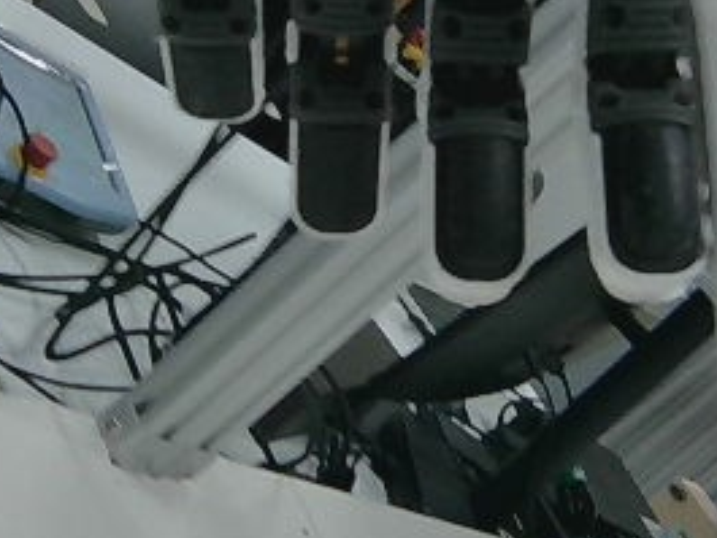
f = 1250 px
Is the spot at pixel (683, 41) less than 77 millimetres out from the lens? No
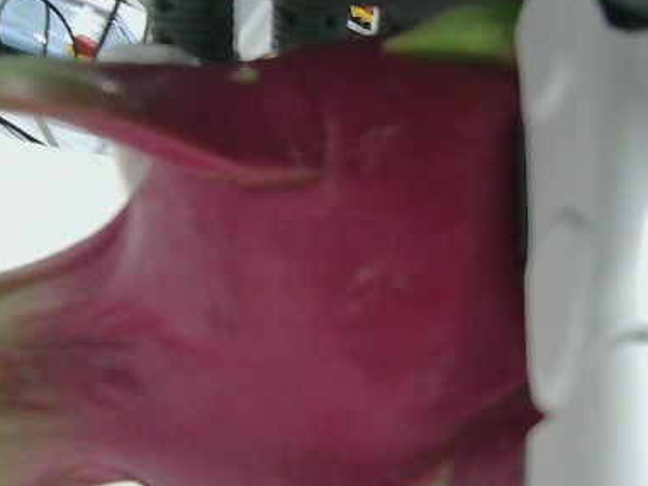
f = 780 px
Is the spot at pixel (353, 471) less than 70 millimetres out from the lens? No
